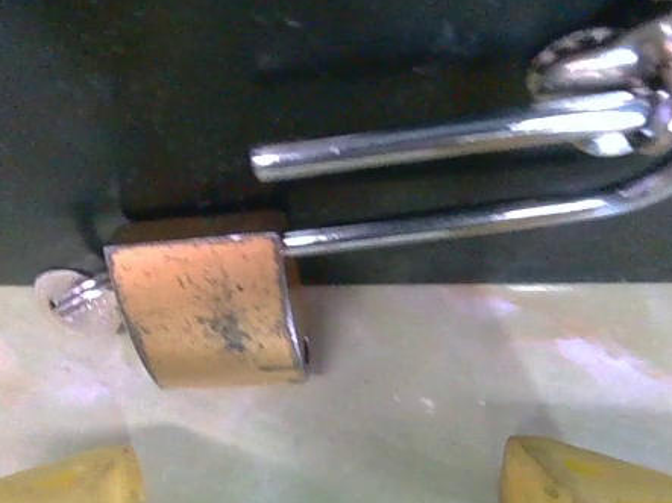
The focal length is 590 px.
| point column 96, row 376 observed depth | 10.4 cm. |
| the padlock @ column 210, row 312 observed depth | 8.8 cm. |
| the key @ column 73, row 299 observed depth | 10.6 cm. |
